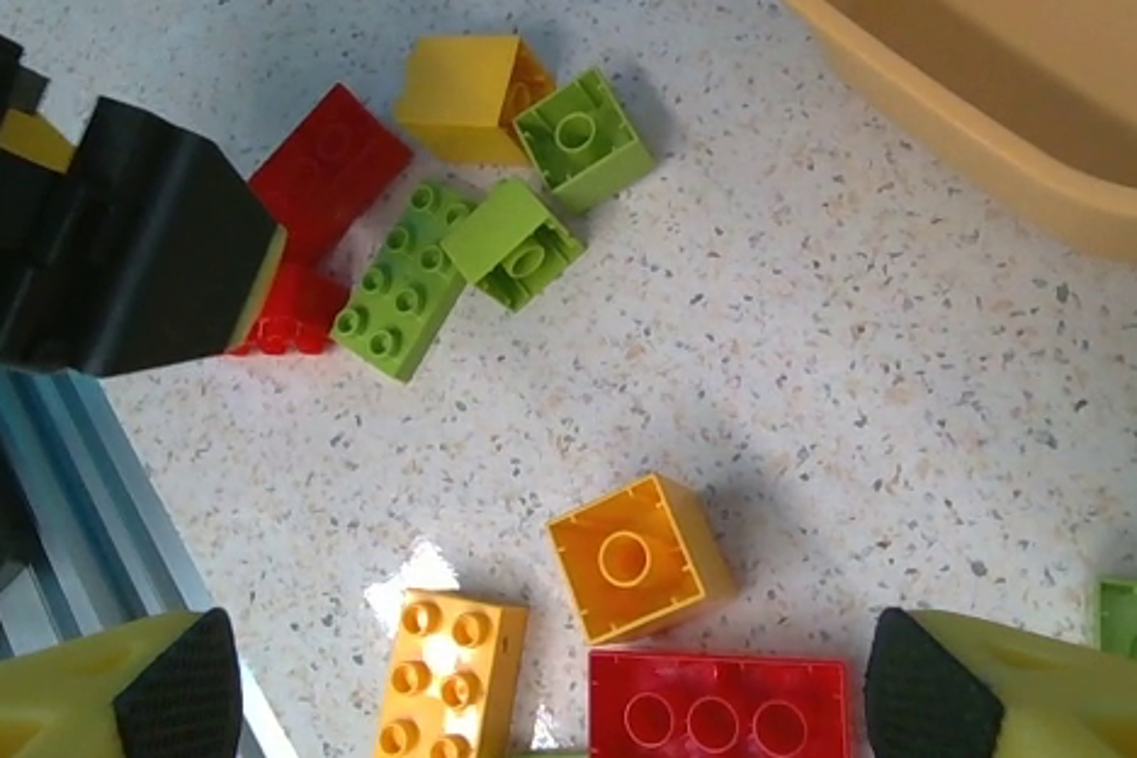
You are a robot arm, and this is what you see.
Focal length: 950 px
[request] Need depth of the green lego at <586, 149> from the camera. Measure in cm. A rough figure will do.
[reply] 29
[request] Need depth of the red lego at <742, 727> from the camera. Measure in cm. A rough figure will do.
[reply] 23
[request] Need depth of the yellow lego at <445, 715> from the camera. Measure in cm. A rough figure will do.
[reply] 26
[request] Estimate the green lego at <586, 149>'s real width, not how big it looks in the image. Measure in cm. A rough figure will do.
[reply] 3
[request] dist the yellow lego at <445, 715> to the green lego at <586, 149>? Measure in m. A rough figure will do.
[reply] 0.17
